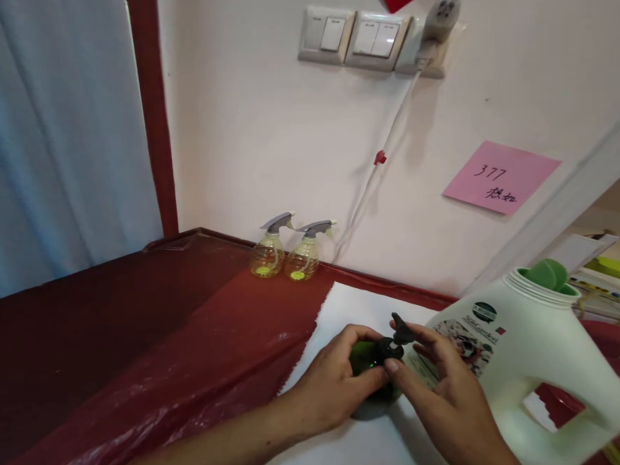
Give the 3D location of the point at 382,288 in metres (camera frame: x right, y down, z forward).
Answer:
(0.183, 0.182, 0.529)

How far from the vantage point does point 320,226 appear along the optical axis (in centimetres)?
46.0

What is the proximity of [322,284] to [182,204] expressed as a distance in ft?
1.639

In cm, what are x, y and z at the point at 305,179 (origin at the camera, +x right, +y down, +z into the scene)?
(-0.7, -16.0, 50.0)

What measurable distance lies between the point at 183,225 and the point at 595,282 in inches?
46.95

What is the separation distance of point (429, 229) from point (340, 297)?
11.00 inches

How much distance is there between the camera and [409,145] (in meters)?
0.398

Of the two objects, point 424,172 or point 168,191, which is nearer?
point 424,172

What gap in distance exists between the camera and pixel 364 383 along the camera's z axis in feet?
0.724

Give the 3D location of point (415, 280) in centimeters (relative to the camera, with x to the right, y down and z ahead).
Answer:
(27.4, 16.4, 54.4)

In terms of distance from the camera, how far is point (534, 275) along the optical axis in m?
0.212

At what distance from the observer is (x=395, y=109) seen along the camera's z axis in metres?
0.374

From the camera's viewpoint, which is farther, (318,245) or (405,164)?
(318,245)

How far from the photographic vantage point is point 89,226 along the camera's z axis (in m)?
0.455

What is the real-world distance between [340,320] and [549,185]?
1.668 ft

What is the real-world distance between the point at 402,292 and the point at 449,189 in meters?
0.335

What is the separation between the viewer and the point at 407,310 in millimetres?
459

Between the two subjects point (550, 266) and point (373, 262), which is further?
point (373, 262)

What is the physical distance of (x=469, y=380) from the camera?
18.8cm

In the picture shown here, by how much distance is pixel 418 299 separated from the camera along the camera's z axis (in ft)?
1.687

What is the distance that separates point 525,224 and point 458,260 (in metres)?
0.159

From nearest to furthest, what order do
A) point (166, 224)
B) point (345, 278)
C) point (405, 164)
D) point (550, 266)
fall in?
point (550, 266) → point (405, 164) → point (345, 278) → point (166, 224)

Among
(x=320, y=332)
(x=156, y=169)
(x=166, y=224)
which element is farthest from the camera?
(x=166, y=224)
